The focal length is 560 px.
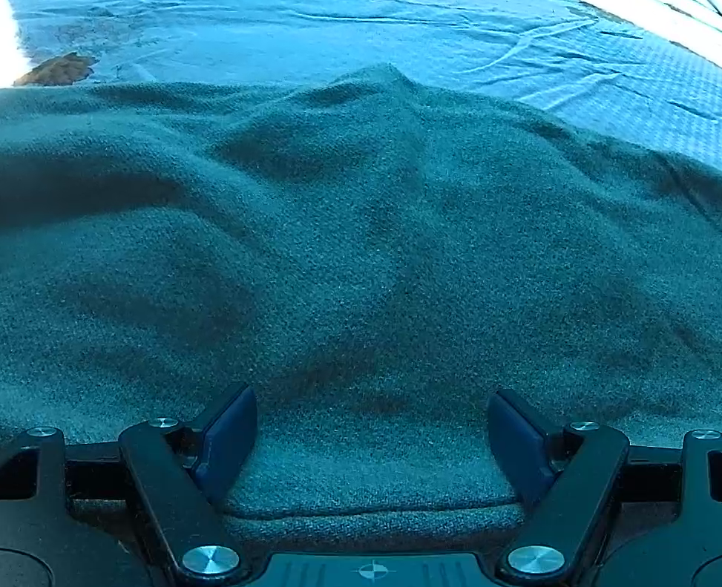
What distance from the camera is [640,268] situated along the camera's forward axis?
207 millimetres

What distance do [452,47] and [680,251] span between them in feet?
0.808

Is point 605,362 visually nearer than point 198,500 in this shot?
No

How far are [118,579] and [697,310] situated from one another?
21.9 centimetres

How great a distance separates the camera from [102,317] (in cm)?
15.9

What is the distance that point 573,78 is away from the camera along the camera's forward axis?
0.383 m

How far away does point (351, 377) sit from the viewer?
0.160 meters

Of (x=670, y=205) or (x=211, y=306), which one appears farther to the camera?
(x=670, y=205)

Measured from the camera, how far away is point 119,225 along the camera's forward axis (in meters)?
0.188

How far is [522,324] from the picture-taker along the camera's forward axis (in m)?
0.180

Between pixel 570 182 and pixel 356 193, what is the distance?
0.099 meters

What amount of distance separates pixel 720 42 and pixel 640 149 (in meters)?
0.598

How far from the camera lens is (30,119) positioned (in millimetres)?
222

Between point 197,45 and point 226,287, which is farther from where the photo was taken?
point 197,45

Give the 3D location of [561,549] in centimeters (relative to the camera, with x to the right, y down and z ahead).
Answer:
(2.6, 3.4, 6.4)

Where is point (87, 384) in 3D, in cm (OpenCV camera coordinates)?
(-7.8, 2.6, 14.3)

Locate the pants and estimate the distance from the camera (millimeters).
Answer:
[344,228], 203 millimeters

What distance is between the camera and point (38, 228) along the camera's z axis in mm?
185
